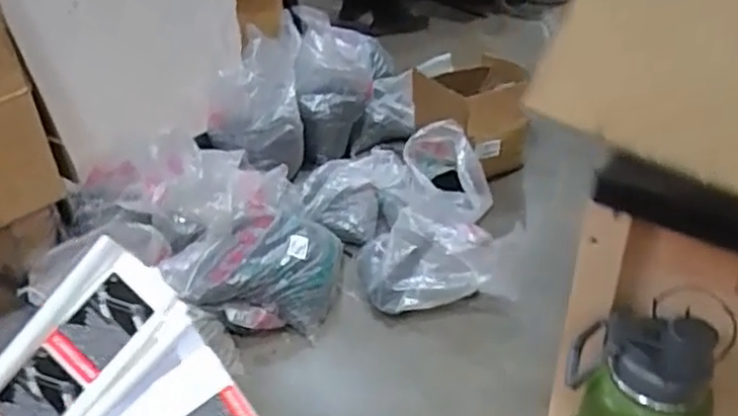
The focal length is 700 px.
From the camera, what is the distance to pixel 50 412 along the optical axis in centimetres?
36.1

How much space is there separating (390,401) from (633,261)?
1017 mm

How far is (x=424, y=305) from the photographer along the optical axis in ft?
5.38

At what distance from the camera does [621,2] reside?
47.6 centimetres

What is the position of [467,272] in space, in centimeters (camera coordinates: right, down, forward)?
(22.9, 15.1, 163.1)

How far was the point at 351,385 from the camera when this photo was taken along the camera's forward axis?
59.52 inches

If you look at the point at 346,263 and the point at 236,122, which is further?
the point at 236,122

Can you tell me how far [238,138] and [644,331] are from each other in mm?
1663

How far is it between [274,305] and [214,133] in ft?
2.25

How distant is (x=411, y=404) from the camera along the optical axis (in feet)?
4.82

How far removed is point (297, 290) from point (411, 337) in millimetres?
284

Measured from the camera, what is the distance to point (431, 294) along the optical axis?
5.379ft

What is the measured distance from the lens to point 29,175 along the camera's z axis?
1.48m

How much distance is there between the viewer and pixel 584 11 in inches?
18.98

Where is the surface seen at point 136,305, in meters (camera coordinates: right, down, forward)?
(-0.123, 0.051, 0.371)

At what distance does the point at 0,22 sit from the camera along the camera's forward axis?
4.574 feet

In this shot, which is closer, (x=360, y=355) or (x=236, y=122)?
(x=360, y=355)

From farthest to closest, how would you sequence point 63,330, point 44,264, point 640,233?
point 44,264 → point 640,233 → point 63,330

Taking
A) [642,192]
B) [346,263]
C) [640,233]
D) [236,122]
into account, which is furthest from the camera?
[236,122]

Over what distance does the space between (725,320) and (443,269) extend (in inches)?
44.15

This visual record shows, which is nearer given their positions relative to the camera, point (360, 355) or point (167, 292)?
point (167, 292)

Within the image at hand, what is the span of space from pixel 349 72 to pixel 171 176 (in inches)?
29.64

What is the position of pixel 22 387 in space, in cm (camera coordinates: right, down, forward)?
(-17.9, 9.3, 36.4)
